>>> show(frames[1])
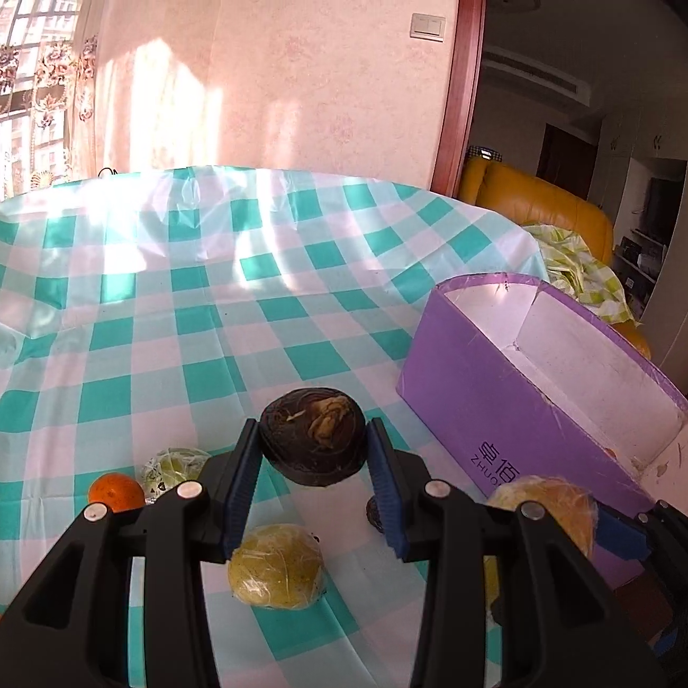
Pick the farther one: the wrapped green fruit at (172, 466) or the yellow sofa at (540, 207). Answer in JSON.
{"result": "yellow sofa"}

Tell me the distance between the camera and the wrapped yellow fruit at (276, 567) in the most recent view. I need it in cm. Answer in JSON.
{"result_cm": 15.6}

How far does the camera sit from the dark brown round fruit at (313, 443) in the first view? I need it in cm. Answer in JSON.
{"result_cm": 10.7}

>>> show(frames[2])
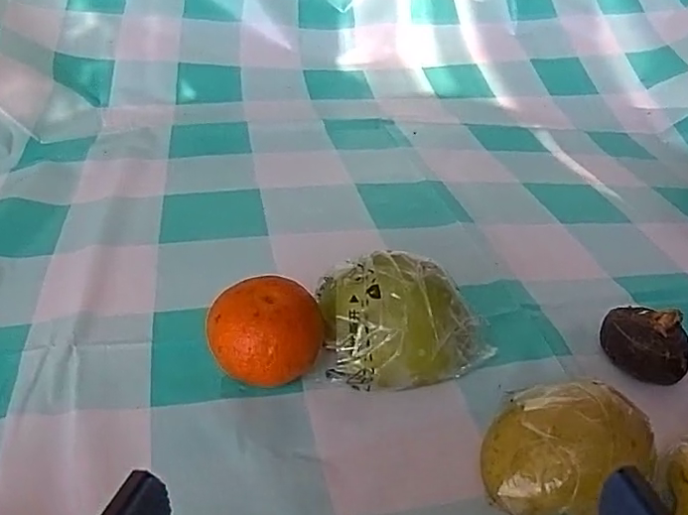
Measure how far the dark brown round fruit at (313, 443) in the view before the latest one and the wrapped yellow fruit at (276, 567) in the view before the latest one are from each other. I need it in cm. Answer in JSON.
{"result_cm": 10.7}

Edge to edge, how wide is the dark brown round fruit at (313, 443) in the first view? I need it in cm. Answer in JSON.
{"result_cm": 3.7}

